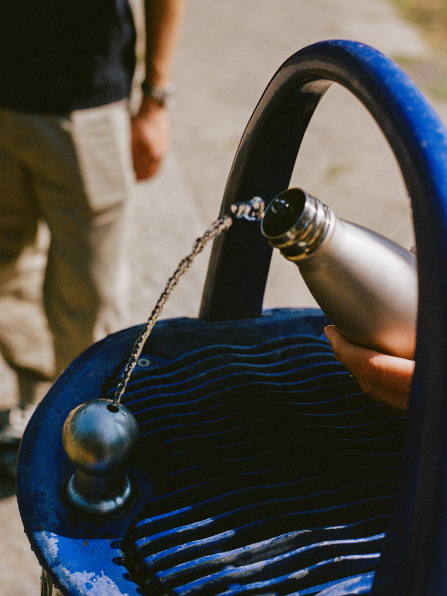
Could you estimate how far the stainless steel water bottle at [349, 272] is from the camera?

Along the camera's viewing axis, the stainless steel water bottle at [349, 272] is 25.7 inches out.

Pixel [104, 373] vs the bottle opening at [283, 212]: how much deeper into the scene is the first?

The difference in camera distance, pixel [104, 373] minus the bottle opening at [283, 212], is 5.0 inches.

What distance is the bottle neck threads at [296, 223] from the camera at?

From the lens, the bottle neck threads at [296, 223] are about 24.8 inches away.

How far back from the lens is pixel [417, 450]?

The distance between the lens and pixel [417, 450] is 21.7 inches.

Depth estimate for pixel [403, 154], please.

From where the picture was taken, pixel [403, 154] is about 22.6 inches away.

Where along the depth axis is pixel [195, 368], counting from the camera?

The picture puts pixel [195, 368] at a depth of 31.9 inches.

